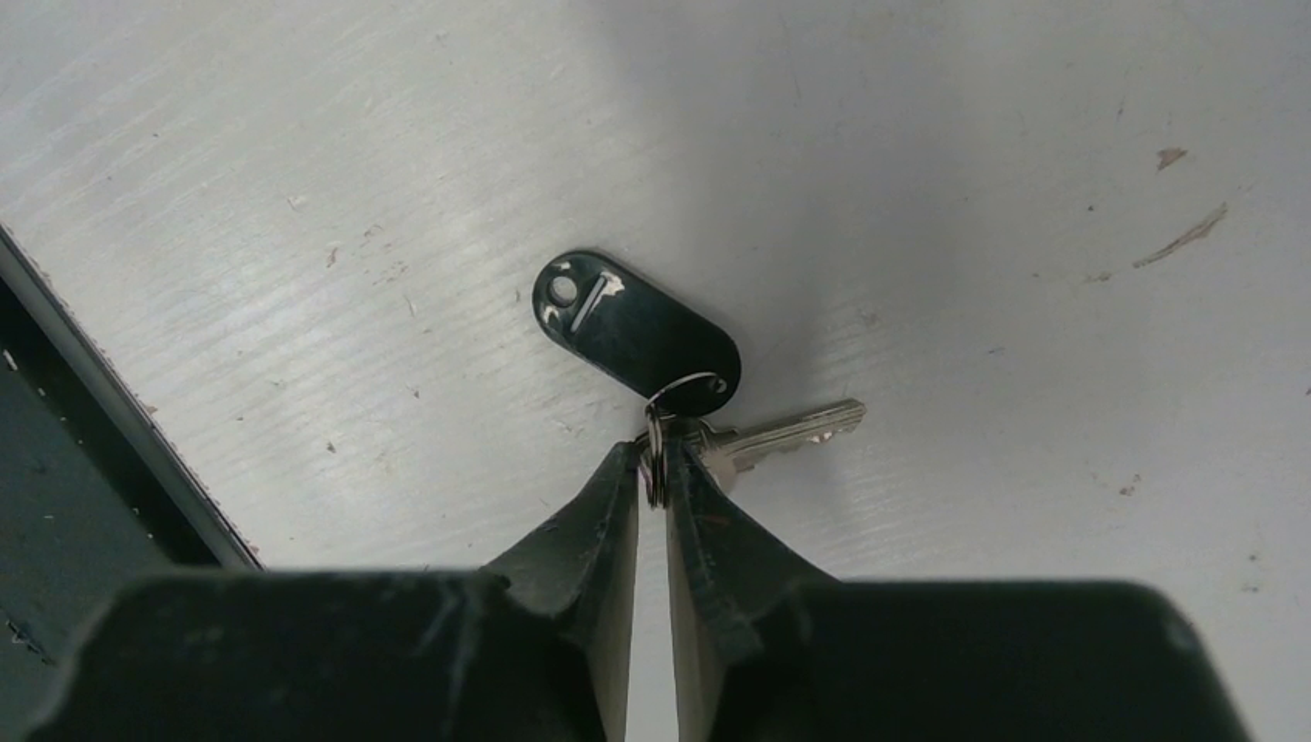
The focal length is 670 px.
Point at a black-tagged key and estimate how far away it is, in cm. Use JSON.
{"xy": [608, 316], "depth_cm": 14.2}
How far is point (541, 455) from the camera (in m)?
0.160
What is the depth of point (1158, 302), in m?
0.133
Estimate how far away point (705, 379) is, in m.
0.146
